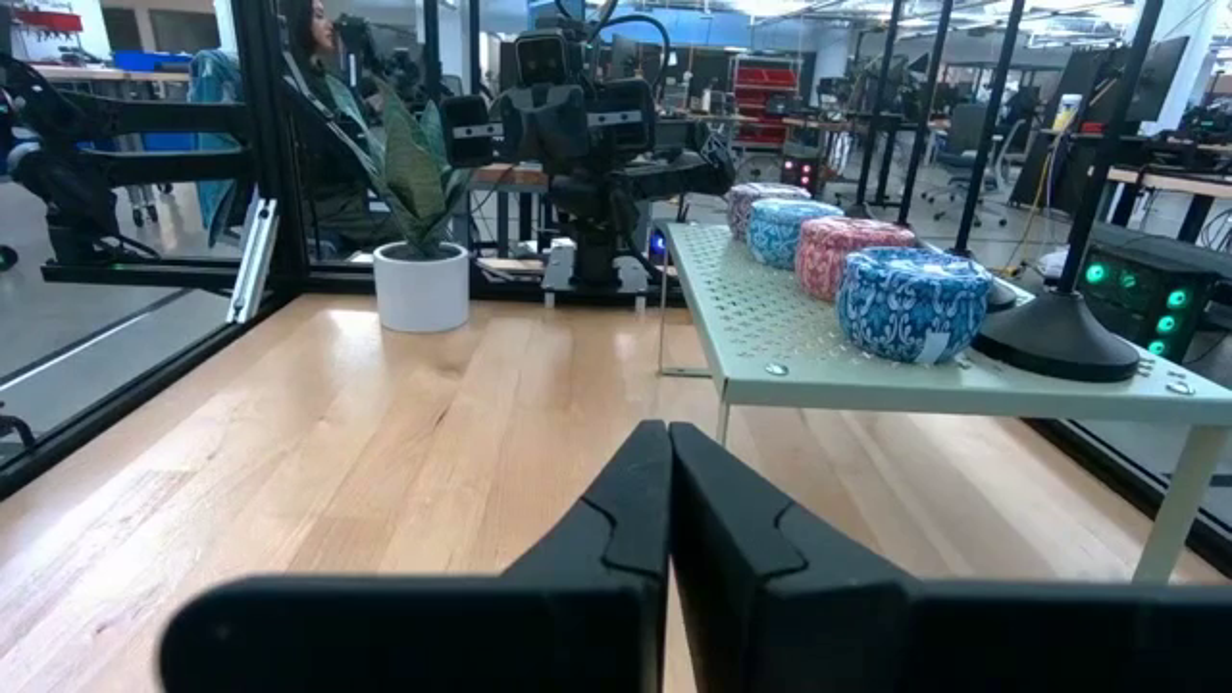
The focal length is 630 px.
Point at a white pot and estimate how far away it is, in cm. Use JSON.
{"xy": [420, 285], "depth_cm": 60.4}
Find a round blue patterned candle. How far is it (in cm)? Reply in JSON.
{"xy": [913, 295], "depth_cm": 25.5}
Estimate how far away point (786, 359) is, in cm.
26.4
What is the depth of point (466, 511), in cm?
37.4
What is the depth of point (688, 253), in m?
0.444
